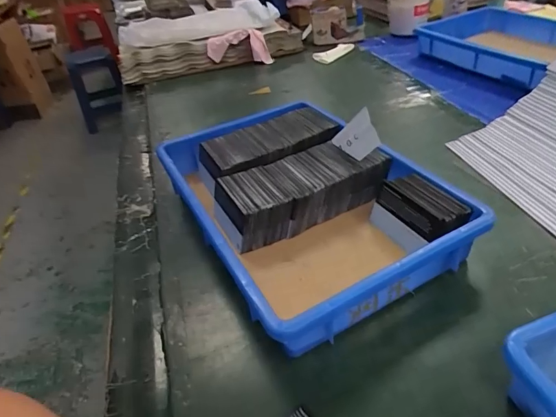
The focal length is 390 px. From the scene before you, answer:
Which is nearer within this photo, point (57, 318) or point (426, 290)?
point (426, 290)

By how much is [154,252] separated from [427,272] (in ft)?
1.027

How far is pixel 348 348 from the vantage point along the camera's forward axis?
33.6 cm

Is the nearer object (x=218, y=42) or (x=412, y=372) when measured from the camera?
(x=412, y=372)

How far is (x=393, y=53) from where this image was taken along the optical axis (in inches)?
36.19

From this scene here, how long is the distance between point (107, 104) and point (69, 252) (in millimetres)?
1094

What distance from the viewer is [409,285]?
357 millimetres

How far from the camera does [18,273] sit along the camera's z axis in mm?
1528

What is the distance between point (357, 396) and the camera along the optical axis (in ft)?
0.999

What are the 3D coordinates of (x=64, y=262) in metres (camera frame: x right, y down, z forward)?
(-0.831, 0.214, 1.584)

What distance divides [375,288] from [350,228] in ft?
0.449

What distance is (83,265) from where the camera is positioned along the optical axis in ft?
5.079

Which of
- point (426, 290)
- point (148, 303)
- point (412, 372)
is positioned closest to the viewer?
point (412, 372)

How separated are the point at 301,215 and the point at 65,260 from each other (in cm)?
146.7

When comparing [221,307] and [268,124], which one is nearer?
[221,307]

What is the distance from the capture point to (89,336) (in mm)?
1323

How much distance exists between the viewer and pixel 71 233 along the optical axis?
1.727m

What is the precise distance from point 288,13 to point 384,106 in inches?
26.03

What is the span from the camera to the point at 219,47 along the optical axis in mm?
922

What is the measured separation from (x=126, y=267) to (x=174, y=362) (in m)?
0.157

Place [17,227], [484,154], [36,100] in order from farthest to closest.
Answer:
1. [36,100]
2. [17,227]
3. [484,154]

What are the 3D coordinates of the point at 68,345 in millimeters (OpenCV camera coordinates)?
(-686, 451, 1326)

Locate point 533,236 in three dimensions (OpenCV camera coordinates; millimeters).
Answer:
(280, 31, 413)
